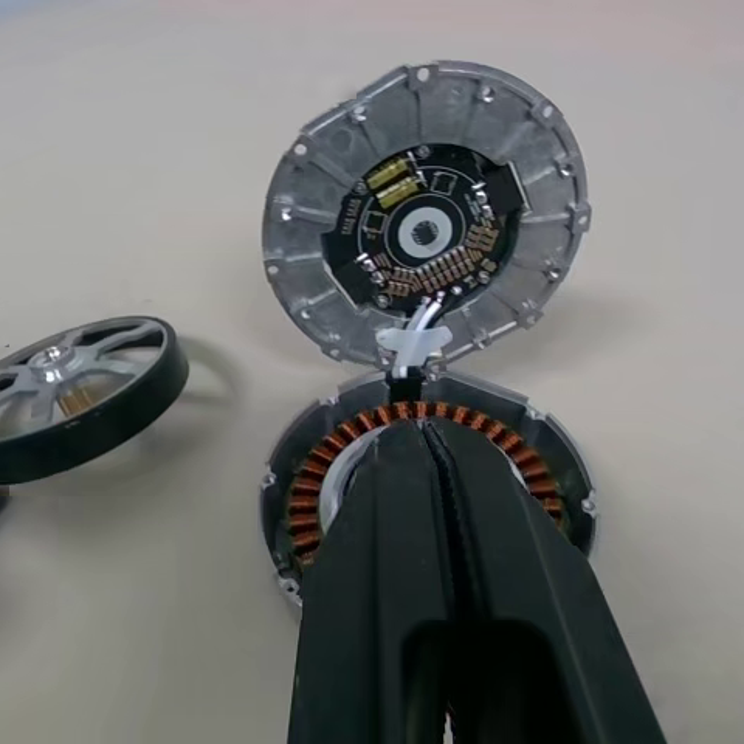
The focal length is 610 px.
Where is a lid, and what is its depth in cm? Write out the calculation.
Location: (434, 189)
Opposite edges: (274, 291), (575, 141)
Size in the image = sqrt((575 - 274)**2 + (291 - 141)**2) = 336 px
Actual size ~ 8.9 cm
Distance = focal length * actual size / size in the image = 610 * 8.9 / 336 = 16.2 cm
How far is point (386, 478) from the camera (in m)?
0.075
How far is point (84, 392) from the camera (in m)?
0.196
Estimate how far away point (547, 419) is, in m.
0.180
